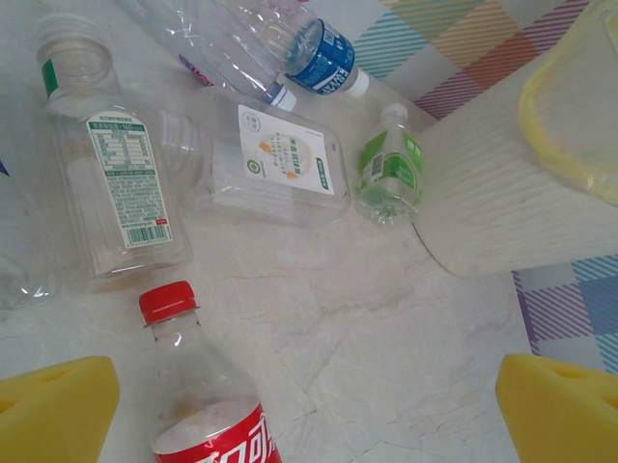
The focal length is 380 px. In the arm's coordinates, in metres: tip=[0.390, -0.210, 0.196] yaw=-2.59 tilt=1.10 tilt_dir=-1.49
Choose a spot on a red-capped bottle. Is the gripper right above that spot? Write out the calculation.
Red-capped bottle: at (210, 420)
Spot straight below the gripper: (97, 403)
Offset right in the image ≈ 0.041 m
Offset up in the image ≈ -0.009 m
Image right, in the arm's axes = (cos(yaw), sin(yaw)) = (cos(-2.59), sin(-2.59)) = (-0.852, -0.524)
Image up, in the arm's axes = (-sin(yaw), cos(yaw)) = (0.524, -0.852)
Move = offset right * image right + offset up * image up = 0.041 * (-0.852, -0.524) + (-0.009) * (0.524, -0.852) = (-0.040, -0.014) m
New position = tip + move = (0.390, -0.210) + (-0.040, -0.014) = (0.350, -0.224) m
Length of the move = sqrt((-0.040)^2 + (-0.014)^2) = 0.042 m
Lined up (within 0.02 m)? 0.042 >= 0.02, so no
